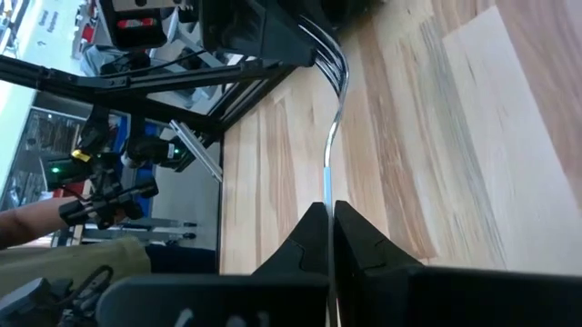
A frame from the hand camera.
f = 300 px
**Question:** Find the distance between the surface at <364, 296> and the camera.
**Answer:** 6.1 centimeters

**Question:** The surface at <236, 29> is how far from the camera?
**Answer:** 17.6 centimeters

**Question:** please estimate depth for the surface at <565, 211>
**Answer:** 17.2 centimeters

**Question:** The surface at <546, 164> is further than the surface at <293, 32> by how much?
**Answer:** 3.0 centimeters

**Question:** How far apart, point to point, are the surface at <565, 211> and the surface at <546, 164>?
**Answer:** 3.0 centimeters

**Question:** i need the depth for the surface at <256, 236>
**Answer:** 44.6 centimeters

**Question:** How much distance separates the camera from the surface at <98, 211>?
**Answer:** 58.8 centimeters

